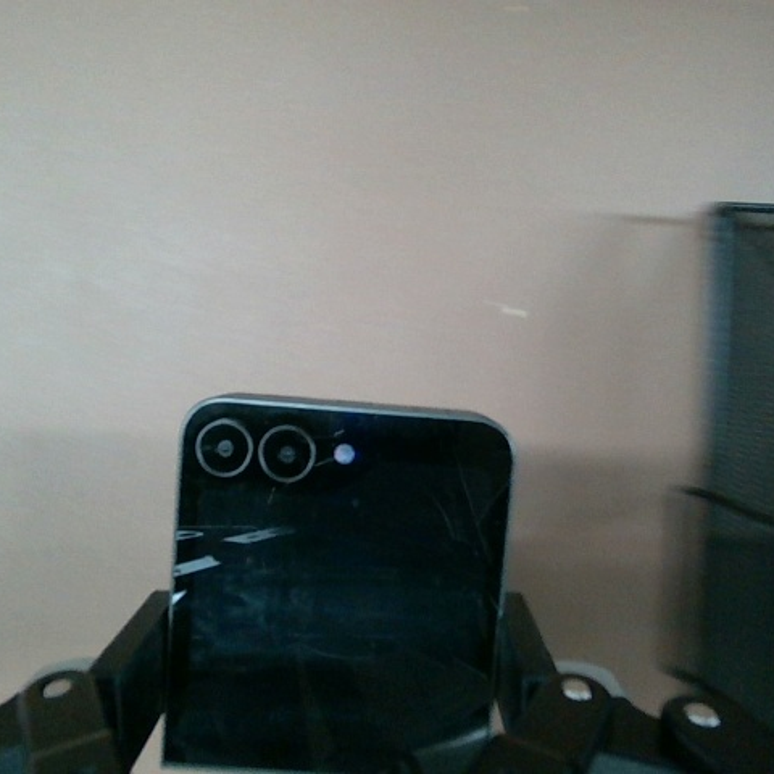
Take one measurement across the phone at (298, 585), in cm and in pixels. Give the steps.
Actual span ≈ 7.3 cm
Edge pixels: (173, 577), (500, 600)
Span in the image = √((500 - 173)² + (600 - 577)²) = 328 px
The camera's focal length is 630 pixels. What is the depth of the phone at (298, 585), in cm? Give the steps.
Depth = focal length · actual span / span in the image = 630 · 7.3 / 328 = 14.0 cm
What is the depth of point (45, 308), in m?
0.266
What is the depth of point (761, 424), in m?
0.265
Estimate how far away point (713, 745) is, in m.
0.094
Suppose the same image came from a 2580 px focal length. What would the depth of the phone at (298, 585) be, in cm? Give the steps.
Depth = focal length · actual span / span in the image = 2580 · 7.3 / 328 = 57.4 cm
